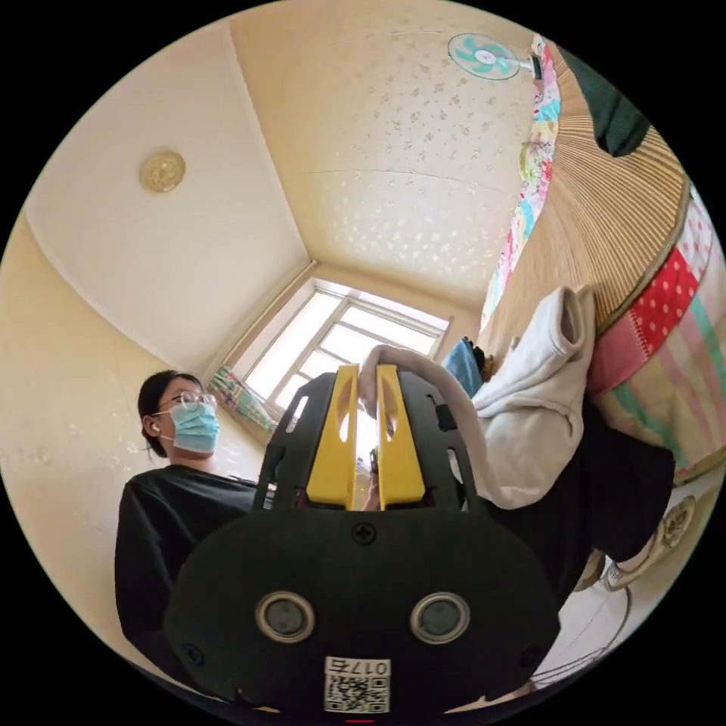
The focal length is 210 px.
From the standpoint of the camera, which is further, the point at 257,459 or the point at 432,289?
the point at 432,289

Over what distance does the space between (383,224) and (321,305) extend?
1.709m

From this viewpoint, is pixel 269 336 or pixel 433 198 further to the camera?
pixel 269 336

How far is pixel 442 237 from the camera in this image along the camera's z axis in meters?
2.041

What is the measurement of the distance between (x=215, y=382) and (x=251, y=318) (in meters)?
1.167

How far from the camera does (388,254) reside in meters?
2.654

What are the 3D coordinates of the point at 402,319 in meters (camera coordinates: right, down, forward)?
(0.613, -0.767, 3.030)

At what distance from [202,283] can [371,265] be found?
8.051 feet

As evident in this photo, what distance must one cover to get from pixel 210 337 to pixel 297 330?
55.15 inches

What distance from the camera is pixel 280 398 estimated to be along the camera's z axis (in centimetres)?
284.4

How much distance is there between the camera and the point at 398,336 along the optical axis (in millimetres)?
2991

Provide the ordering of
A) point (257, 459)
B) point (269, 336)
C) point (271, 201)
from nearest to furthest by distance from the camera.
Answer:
point (257, 459) → point (271, 201) → point (269, 336)

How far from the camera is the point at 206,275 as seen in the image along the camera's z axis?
7.219 ft

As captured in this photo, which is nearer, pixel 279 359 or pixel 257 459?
pixel 257 459

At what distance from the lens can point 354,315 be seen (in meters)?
3.304

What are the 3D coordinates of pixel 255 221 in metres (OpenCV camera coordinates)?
(-1.500, -2.119, 2.316)

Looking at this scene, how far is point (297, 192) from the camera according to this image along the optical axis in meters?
2.310

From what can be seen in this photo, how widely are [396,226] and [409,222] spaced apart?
0.192 meters

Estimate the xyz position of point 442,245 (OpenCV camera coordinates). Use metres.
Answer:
(0.953, -1.484, 2.131)

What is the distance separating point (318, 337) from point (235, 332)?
1397 mm

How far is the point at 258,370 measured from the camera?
3.158m

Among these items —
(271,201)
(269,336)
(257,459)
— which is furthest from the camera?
(269,336)

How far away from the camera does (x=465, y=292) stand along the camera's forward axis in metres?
2.485
